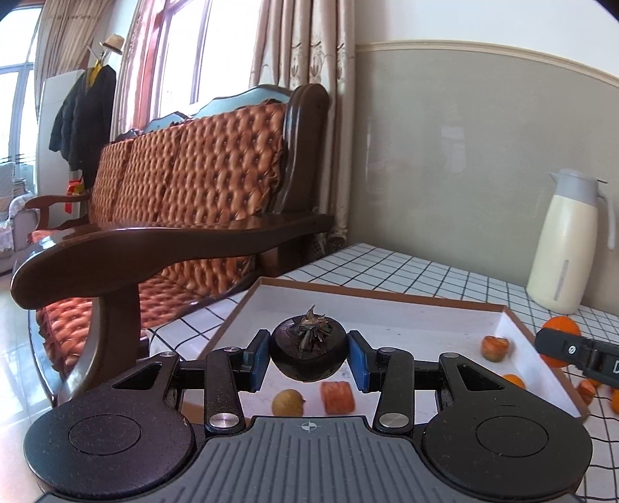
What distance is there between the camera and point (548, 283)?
40.2 centimetres

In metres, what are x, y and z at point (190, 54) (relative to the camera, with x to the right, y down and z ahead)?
(-0.645, -1.155, 1.143)

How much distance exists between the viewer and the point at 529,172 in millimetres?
477

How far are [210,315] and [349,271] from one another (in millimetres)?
278

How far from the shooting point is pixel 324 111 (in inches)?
25.75

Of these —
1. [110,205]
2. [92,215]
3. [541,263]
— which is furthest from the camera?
[92,215]

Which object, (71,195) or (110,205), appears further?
(71,195)

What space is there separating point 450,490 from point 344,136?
0.740m

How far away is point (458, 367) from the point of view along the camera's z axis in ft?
0.274

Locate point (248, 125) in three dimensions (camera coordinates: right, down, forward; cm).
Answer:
(-15.5, -36.4, 66.5)

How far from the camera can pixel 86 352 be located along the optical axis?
12.70 inches

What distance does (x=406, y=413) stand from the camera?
63 millimetres

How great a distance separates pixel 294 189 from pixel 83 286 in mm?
489

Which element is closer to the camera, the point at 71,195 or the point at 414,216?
the point at 414,216

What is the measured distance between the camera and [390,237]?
71.8 cm

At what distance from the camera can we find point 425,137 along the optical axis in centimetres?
60.2

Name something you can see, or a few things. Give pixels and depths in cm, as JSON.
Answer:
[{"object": "wooden sofa", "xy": [174, 217], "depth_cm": 81.4}, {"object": "small yellow fruit", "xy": [288, 402], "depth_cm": 19.8}, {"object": "white cardboard tray", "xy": [387, 305], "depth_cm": 33.9}, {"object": "dark purple mangosteen", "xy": [308, 354], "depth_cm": 12.7}]

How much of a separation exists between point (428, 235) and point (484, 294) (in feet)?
0.763
